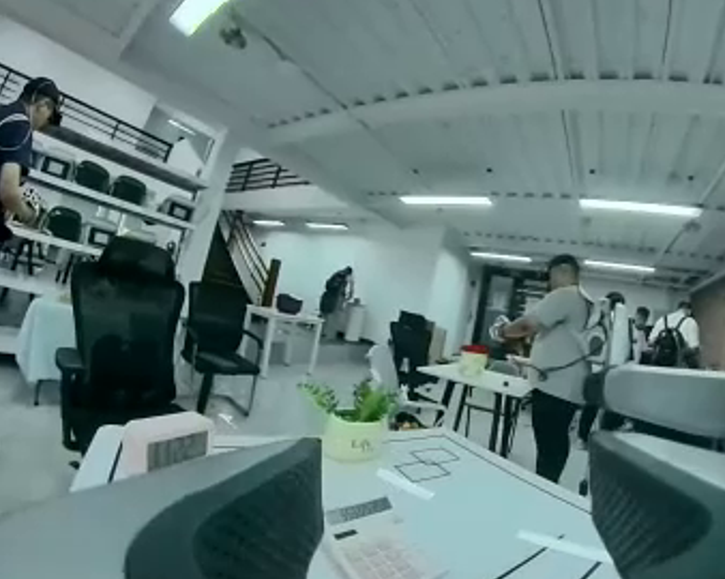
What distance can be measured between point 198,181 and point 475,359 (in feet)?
10.026

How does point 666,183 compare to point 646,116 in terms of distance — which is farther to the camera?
point 666,183

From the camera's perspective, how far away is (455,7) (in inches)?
61.02

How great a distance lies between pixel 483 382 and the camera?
1810mm

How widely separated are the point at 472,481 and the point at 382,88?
2960mm

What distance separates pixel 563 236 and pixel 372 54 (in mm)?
3850

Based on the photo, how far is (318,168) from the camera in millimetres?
4439

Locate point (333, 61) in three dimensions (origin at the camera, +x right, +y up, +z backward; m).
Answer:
(-0.329, 1.840, -2.397)

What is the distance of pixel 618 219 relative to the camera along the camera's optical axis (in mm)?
3411

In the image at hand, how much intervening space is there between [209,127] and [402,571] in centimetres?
420.9

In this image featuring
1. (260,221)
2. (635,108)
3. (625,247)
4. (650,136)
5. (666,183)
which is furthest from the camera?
(260,221)

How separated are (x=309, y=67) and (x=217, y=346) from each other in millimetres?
2383

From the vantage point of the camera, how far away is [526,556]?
33.2 centimetres

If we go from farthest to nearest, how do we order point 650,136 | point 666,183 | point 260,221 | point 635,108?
point 260,221 > point 666,183 > point 650,136 > point 635,108

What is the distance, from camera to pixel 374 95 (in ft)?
8.990

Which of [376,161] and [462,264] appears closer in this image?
[376,161]

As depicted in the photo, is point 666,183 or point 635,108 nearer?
point 635,108

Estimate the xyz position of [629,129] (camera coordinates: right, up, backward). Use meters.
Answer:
(2.140, 1.400, -1.929)

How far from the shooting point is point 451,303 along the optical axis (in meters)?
4.622

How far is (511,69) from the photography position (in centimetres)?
188.9

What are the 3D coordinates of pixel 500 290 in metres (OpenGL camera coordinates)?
(1.956, -0.015, -4.333)

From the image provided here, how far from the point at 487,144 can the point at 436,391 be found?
2.745 meters

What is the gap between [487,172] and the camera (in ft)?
11.622
